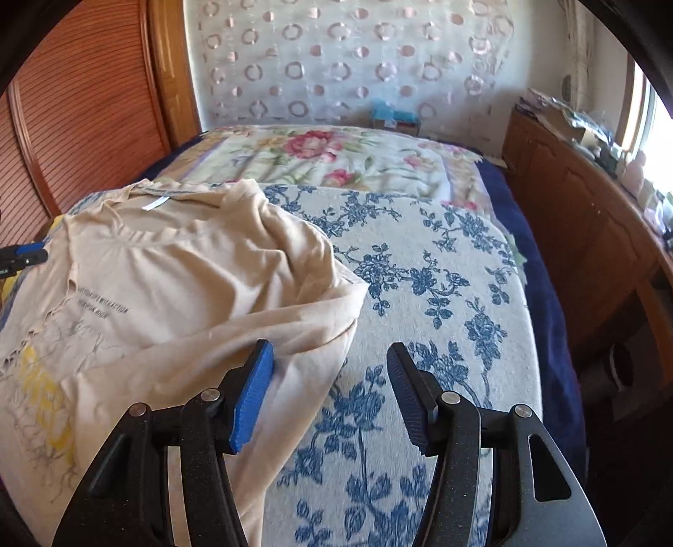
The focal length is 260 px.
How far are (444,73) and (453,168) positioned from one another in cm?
101.1

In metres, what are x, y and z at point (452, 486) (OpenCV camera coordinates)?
(0.028, 0.048, 0.040)

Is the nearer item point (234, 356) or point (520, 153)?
point (234, 356)

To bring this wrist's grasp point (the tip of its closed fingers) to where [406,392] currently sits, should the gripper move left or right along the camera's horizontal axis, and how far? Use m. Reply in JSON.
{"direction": "right", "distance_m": 0.028}

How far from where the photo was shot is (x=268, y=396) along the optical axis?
0.109 m

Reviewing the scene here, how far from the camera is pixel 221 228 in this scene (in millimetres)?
200

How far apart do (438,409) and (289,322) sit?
79 millimetres

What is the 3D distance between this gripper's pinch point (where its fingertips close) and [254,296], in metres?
0.057

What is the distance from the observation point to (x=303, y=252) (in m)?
0.168

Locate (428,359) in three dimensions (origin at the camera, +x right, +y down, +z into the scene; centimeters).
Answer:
(5.6, 4.5, 13.3)

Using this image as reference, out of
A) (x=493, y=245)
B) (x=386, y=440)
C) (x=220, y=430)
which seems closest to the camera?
(x=220, y=430)

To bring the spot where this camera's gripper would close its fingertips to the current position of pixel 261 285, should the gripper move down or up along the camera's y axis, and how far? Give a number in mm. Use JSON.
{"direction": "up", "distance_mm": 32}

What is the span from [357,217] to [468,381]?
0.152 m

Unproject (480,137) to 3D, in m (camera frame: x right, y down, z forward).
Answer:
(1.094, -1.020, 1.435)

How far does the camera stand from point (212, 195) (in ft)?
0.727

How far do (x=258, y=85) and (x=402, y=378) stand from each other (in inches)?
82.94

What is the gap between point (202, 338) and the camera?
12.7 centimetres

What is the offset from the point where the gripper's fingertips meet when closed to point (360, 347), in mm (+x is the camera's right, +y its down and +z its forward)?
(16, 2, 11)

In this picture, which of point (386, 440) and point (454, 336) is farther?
point (454, 336)

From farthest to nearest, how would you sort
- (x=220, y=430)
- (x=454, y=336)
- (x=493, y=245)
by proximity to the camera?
1. (x=493, y=245)
2. (x=454, y=336)
3. (x=220, y=430)

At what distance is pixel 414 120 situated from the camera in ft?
4.584

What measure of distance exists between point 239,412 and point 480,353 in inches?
5.28

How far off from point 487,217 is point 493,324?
0.676m

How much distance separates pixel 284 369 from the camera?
0.378 ft

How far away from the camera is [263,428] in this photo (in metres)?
0.101

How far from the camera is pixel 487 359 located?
0.129 meters

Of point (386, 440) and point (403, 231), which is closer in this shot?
point (386, 440)
